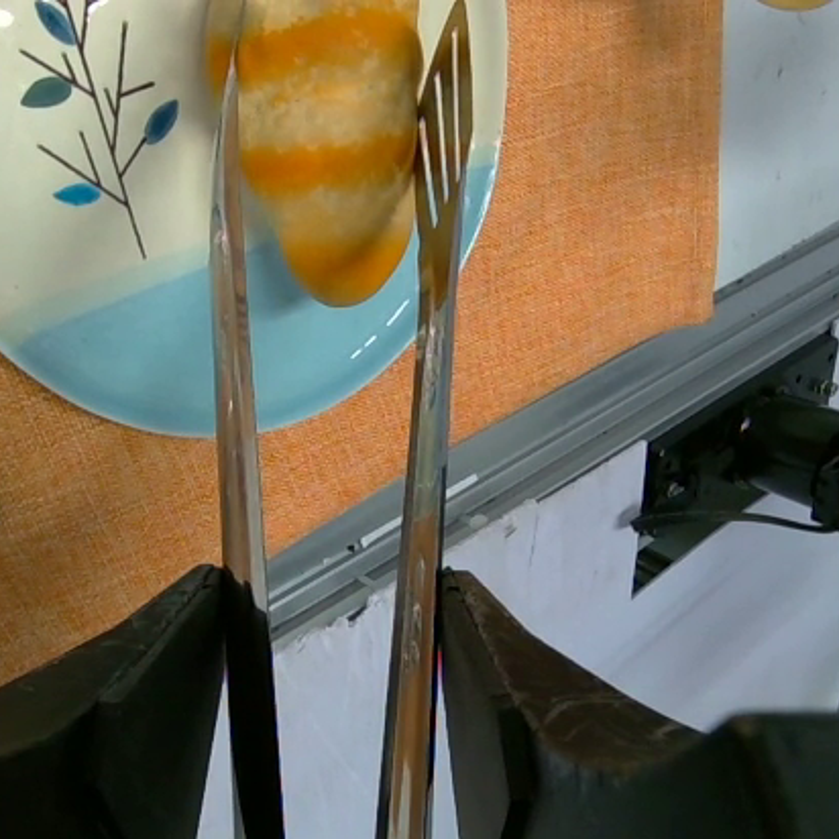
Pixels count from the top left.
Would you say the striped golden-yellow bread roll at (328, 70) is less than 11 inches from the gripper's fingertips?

yes

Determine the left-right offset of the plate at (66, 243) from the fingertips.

Looks like 3.1 inches to the left.

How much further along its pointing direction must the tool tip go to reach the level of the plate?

Approximately 4.6 inches.

